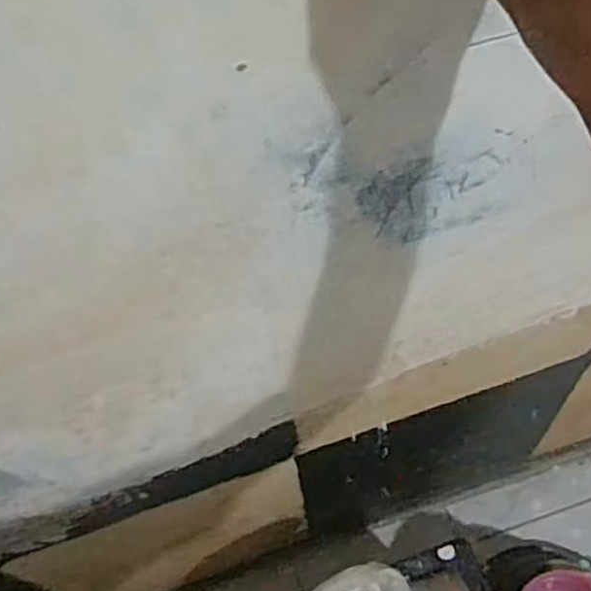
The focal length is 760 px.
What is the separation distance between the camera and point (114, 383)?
605 millimetres

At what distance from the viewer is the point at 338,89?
1.399 feet

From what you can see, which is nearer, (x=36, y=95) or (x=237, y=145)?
(x=36, y=95)

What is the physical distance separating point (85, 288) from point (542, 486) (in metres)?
1.074

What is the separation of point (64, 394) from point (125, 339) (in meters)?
0.082

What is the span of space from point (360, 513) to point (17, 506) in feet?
2.287

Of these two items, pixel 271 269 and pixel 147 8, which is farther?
pixel 271 269

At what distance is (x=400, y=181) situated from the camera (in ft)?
1.688

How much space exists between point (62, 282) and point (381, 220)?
0.723ft

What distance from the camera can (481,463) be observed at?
4.364 feet

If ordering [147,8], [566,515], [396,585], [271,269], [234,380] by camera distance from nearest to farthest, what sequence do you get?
[147,8]
[271,269]
[234,380]
[396,585]
[566,515]

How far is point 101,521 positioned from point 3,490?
0.566 feet

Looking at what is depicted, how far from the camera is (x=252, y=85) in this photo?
1.320ft

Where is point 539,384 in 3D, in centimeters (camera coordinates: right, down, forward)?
(43.2, 15.8, 132.4)

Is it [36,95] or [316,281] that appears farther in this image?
[316,281]

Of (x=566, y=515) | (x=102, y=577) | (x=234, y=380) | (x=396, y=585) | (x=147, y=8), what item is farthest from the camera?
(x=566, y=515)

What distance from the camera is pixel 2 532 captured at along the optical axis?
2.507 ft

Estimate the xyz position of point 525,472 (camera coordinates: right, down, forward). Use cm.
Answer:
(41.1, 31.7, 132.6)

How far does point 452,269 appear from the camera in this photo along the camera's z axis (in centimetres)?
64.2

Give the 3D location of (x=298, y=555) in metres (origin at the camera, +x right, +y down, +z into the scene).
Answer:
(0.006, 0.437, 1.241)

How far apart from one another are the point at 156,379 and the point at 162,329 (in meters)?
0.076

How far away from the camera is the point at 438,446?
1322 millimetres

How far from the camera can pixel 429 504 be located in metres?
1.315
